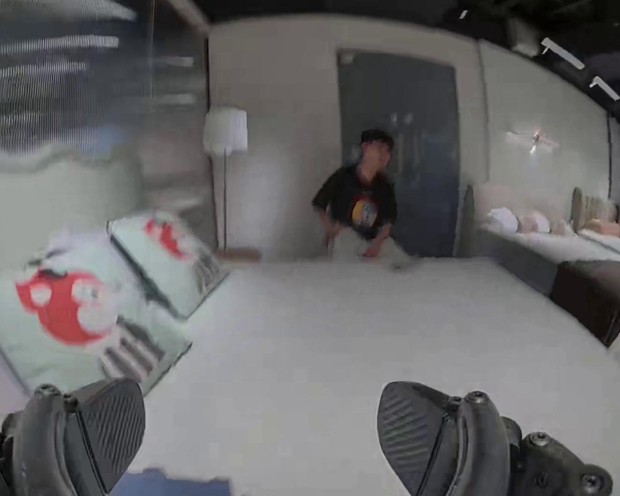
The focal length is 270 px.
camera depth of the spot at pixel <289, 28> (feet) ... 7
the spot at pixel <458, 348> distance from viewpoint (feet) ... 2
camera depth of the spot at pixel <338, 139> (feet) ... 9
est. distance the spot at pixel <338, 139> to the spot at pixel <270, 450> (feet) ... 9
